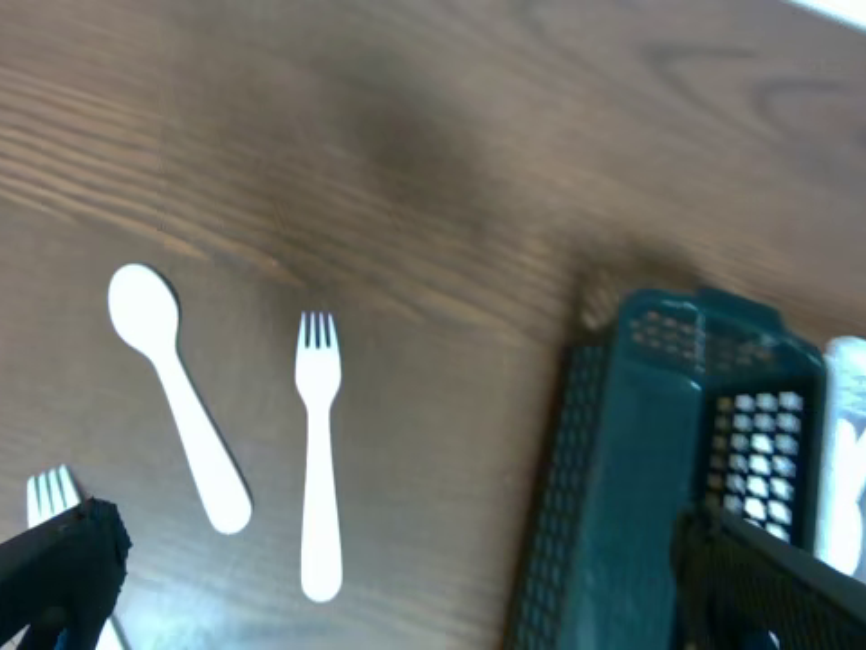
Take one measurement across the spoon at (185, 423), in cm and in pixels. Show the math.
Real size ~ 16.0 cm
Edges: (127, 266), (227, 533)
Size in the image = sqrt((227 - 127)**2 + (533 - 266)**2) = 285 px
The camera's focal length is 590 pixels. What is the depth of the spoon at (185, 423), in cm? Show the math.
Distance = focal length * real size / size in the image = 590 * 16.0 / 285 = 33.1 cm
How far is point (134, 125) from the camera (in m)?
0.352
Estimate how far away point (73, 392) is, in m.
0.317
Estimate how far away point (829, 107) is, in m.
0.462
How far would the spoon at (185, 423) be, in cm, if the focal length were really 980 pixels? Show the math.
Distance = focal length * real size / size in the image = 980 * 16.0 / 285 = 55.0 cm
